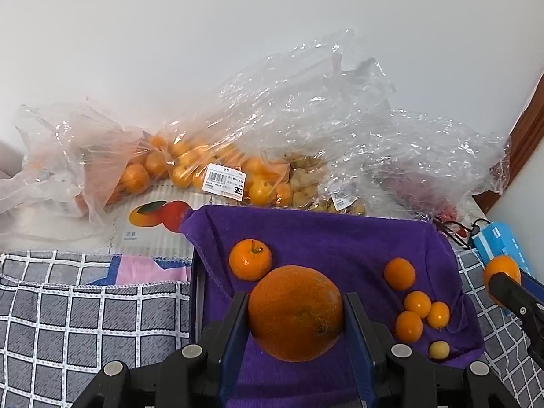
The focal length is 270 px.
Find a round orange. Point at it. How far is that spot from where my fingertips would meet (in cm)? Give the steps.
Where the fingertips would meet: at (294, 301), depth ~ 13.1 cm
Round orange: at (250, 258), depth ~ 25.7 cm
Forward = object depth - fingertip depth = 25.7 - 13.1 = 12.6 cm
Right of the fingertips ~ -4.3 cm
Down from the fingertips ~ -0.9 cm
Distance = sqrt(forward**2 + right**2 + down**2) = sqrt(12.6**2 + (-4.3)**2 + (-0.9)**2) = 13.3 cm
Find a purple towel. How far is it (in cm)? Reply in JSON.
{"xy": [347, 248], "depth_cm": 34.0}
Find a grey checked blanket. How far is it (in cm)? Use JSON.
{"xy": [147, 321], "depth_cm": 21.9}
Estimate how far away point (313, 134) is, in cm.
34.3
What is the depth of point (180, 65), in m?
0.29
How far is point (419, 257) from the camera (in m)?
0.36
